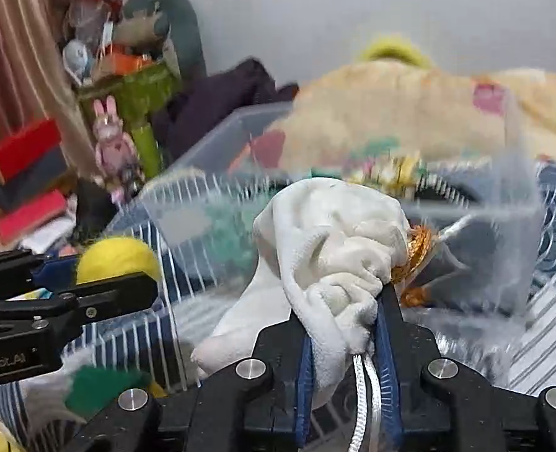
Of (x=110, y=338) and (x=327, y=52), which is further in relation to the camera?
(x=327, y=52)

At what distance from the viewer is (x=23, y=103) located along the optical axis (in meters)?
1.46

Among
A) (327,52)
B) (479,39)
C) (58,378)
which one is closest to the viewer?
(58,378)

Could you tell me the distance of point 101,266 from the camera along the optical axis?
0.18m

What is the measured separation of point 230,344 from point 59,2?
7.362ft

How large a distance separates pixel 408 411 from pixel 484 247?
0.12 metres

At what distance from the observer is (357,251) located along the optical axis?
0.383 feet

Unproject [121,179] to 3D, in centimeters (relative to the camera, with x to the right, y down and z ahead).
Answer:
(-47.1, -13.1, 107.5)

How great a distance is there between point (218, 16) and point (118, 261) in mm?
1729

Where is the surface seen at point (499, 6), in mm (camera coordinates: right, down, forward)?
(802, -828, 1085)

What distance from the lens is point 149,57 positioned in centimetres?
160.4

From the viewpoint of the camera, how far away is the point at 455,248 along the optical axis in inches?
6.68

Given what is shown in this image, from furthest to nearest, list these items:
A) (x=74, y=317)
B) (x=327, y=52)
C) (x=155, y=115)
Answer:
(x=327, y=52), (x=155, y=115), (x=74, y=317)

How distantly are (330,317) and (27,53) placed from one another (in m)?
1.96

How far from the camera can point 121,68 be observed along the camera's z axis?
4.650 feet

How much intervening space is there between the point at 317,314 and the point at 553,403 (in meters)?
0.06

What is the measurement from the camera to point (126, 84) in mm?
1433

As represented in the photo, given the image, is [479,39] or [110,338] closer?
[110,338]

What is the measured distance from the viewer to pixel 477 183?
0.922ft

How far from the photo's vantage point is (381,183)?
0.21 meters

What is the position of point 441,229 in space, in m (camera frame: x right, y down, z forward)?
(0.075, 0.002, 0.166)

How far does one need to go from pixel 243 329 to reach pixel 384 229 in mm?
57
